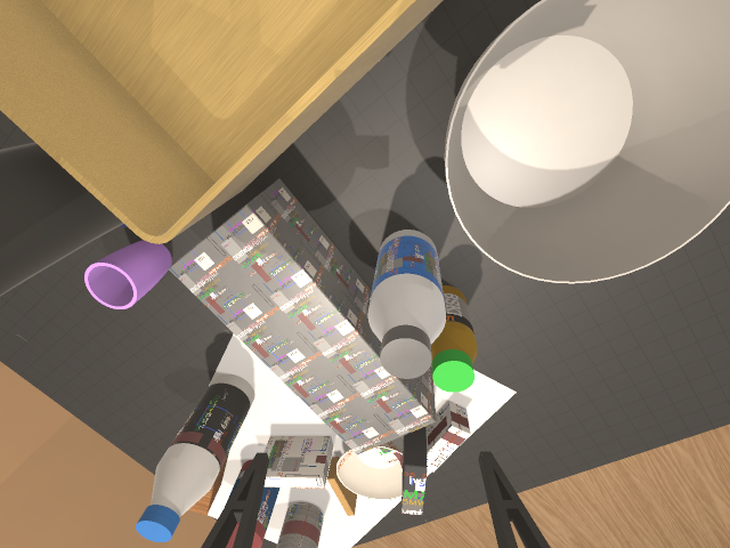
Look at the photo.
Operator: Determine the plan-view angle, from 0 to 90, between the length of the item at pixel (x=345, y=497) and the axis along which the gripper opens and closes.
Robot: ~72°
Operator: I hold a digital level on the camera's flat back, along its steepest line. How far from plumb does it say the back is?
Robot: ~62°
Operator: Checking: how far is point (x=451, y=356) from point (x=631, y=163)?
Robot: ~0.187 meters
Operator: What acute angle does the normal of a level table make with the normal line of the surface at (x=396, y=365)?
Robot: ~0°
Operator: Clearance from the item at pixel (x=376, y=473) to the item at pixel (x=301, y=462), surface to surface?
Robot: ~0.008 meters
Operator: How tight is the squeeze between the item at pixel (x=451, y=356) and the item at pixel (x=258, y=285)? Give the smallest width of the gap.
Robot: ~0.026 meters
